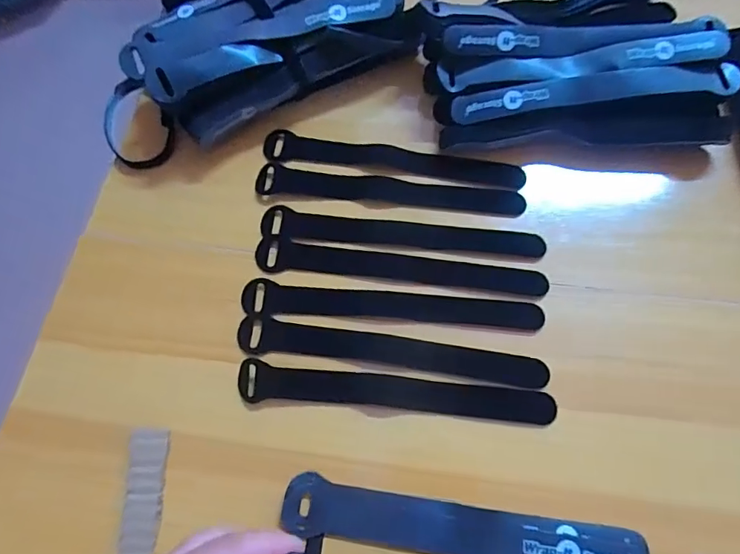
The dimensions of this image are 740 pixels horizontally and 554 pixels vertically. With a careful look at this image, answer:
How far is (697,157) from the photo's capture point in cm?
34.1

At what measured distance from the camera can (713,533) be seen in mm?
526

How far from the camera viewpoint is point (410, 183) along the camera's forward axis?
1.183 ft

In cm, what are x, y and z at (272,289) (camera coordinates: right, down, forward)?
(-6.6, 0.9, 32.9)

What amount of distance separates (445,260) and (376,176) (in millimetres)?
84

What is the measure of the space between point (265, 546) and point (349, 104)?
320 millimetres

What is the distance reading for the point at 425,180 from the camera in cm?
35.9

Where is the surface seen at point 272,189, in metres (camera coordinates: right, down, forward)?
(-0.072, -0.065, 0.359)

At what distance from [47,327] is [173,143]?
15.8 cm

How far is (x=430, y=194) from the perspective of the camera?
356 millimetres

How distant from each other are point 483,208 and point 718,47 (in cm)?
19.2

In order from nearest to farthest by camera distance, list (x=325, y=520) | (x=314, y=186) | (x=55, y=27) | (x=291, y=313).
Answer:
(x=325, y=520), (x=291, y=313), (x=314, y=186), (x=55, y=27)

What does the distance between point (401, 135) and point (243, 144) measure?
12.8 centimetres

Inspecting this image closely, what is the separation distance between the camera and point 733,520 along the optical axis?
511mm

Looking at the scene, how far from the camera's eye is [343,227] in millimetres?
347

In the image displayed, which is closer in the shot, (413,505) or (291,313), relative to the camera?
(413,505)

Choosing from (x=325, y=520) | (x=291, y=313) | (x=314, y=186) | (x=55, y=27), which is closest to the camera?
(x=325, y=520)

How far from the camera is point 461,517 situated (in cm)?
28.3

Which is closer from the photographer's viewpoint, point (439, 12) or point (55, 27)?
point (439, 12)

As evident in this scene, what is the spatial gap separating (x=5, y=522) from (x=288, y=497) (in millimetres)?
189

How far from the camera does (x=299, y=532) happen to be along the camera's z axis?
0.271 meters

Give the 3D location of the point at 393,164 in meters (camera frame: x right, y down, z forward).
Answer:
(0.018, -0.086, 0.366)

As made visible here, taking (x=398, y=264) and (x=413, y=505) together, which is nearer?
(x=413, y=505)
